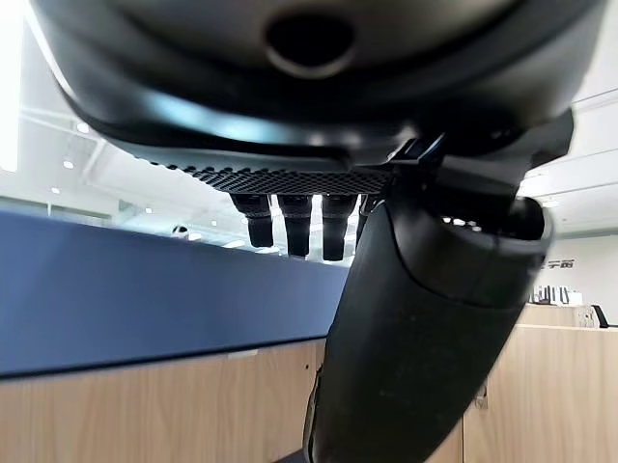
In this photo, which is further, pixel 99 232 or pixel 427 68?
pixel 99 232

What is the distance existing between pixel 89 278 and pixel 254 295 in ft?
0.160

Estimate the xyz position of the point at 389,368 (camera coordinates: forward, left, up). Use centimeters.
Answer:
(6.3, -1.4, -2.7)

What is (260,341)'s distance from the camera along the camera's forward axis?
0.110 metres

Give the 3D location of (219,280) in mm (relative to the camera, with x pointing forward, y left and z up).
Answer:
(100, 35, -13)

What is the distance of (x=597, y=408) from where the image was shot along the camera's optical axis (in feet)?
1.371

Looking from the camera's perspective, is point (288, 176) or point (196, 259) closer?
point (288, 176)

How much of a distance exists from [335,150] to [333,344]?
48mm

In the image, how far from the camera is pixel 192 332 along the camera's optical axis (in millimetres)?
94

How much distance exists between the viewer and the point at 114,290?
80 millimetres

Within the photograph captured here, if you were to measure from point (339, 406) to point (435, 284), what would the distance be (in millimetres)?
42

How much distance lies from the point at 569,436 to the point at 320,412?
0.562 meters

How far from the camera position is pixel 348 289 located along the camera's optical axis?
0.072 meters

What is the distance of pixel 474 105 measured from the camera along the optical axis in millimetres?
47

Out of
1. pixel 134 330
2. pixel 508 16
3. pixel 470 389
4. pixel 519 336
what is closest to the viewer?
pixel 508 16

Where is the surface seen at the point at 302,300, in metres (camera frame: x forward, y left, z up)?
(0.123, 0.008, -0.024)

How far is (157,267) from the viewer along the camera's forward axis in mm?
87

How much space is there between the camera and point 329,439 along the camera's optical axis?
0.080 metres

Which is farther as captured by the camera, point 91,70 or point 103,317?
point 103,317

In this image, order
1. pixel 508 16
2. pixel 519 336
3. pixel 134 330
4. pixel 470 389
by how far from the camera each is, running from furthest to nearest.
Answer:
pixel 519 336, pixel 134 330, pixel 470 389, pixel 508 16

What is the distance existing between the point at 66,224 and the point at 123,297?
2.3 centimetres

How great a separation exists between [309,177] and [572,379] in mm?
569

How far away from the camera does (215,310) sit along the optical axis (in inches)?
3.88
